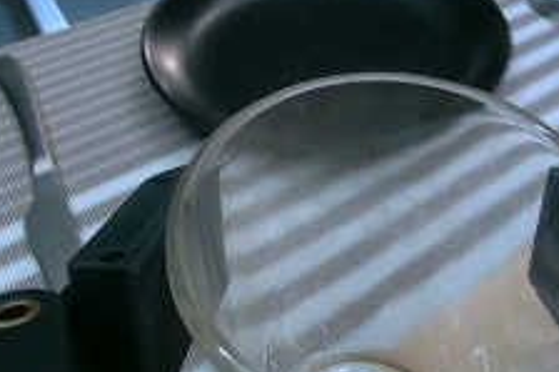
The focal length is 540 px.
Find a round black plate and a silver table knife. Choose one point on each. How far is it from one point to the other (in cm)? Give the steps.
Round black plate: pixel (325, 23), depth ≈ 35.0 cm
Silver table knife: pixel (36, 166), depth ≈ 27.6 cm
Difference across the image ≈ 17.5 cm
Depth difference = 35.0 - 27.6 = 7.4 cm
Straight-line distance = sqrt(difference across the image^2 + depth difference^2) = sqrt(17.5^2 + 7.4^2) = 19.0 cm
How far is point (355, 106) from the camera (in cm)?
10.2
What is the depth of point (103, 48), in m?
0.348
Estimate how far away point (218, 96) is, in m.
0.300
